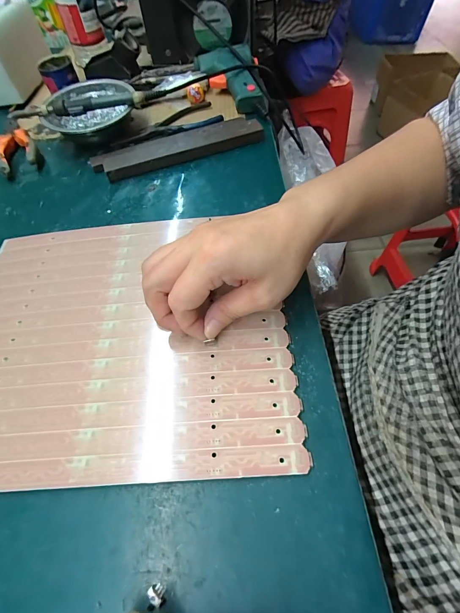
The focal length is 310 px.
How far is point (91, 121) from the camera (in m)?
0.40
